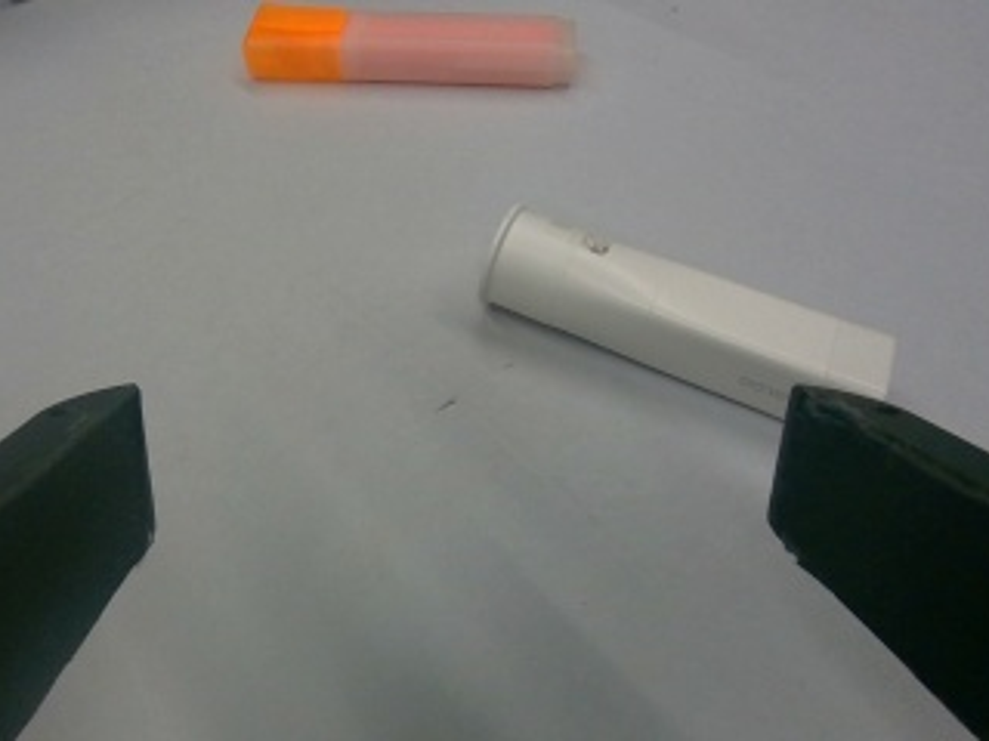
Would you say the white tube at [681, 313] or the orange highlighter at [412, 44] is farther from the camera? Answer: the orange highlighter
